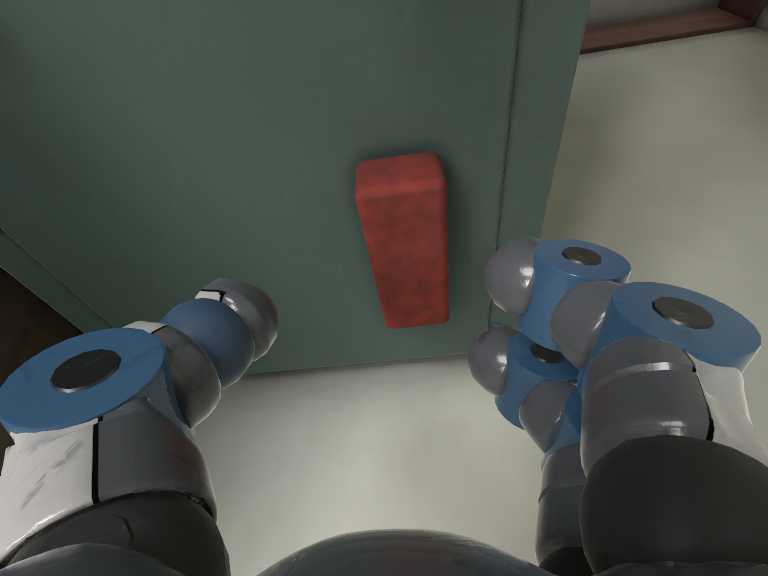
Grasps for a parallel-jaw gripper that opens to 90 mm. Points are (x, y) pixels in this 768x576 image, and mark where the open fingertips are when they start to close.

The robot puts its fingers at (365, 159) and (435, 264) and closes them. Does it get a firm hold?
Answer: No

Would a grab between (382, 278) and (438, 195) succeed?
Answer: No

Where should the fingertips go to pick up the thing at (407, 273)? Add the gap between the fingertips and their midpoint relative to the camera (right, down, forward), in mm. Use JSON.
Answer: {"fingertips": [[349, 248], [467, 234]], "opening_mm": 57, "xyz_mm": [11, -22, 185]}

